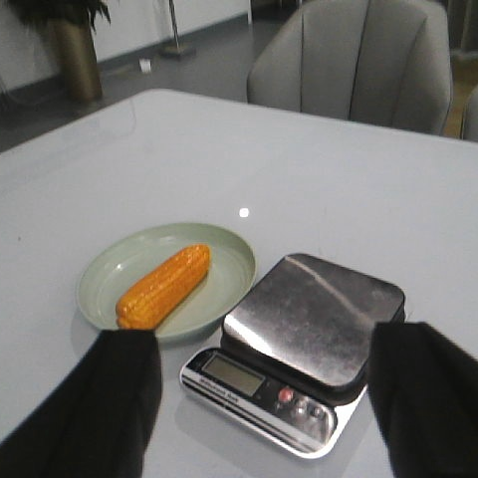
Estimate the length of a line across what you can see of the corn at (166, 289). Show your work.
Physical span ≈ 4.2 cm
Endpoints: (150, 273), (179, 302)
Span in the image = √((179 − 150)² + (302 − 273)²) = 41 px
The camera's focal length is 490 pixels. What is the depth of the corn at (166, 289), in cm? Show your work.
Distance = focal length × physical span ÷ span in the image = 490 × 4.2 ÷ 41 = 50.2 cm
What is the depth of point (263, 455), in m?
0.383
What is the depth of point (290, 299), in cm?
47.4
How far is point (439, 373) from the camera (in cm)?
9.1
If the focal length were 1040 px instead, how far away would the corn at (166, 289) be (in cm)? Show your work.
Distance = focal length × physical span ÷ span in the image = 1040 × 4.2 ÷ 41 = 106.5 cm
